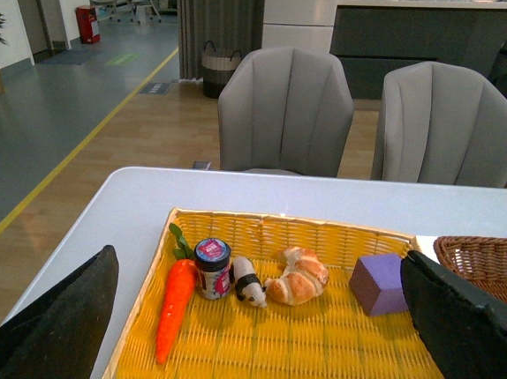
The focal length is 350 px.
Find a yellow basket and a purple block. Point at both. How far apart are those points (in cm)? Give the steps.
Yellow basket: at (295, 348), depth ≈ 43.7 cm
Purple block: at (378, 283), depth ≈ 45.0 cm
Gap in the image plane ≈ 13.4 cm
Depth gap = 45.0 - 43.7 = 1.3 cm
Total distance = √(gap in the image plane² + depth gap²) = √(13.4² + 1.3²) = 13.5 cm
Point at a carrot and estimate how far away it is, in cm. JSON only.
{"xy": [175, 310], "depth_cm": 45.1}
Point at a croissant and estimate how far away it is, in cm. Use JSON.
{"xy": [298, 278], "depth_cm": 47.9}
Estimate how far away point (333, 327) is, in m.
0.462
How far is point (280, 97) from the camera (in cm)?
105.6
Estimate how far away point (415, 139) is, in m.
0.994
